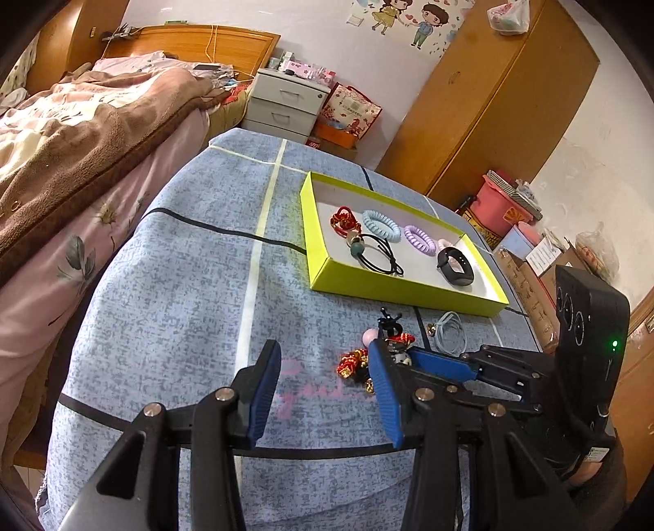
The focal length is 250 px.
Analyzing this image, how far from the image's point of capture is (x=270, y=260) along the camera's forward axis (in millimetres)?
197

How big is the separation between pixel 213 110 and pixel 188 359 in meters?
1.035

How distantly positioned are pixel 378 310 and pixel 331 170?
0.263 metres

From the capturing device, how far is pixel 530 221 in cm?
94.8

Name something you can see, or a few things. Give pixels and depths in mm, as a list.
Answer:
- round table (172, 286): 143 mm

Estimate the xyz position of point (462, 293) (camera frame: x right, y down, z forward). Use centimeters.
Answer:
(14.1, 1.3, 22.6)

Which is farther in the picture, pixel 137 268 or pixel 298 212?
pixel 298 212

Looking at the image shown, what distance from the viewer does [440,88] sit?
1.070 meters

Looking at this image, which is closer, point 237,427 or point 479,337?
point 237,427

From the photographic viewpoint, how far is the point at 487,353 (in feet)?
0.520

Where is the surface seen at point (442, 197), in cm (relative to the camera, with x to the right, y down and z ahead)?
(60.5, -42.6, 112.9)

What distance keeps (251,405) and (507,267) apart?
938mm

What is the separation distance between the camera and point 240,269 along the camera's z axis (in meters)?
0.175

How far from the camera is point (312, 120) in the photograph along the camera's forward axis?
45.33 inches

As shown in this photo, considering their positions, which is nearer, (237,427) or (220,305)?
(237,427)

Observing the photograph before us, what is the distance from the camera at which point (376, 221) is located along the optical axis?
317 mm

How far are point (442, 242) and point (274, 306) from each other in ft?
0.966

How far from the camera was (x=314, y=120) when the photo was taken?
115.3 centimetres
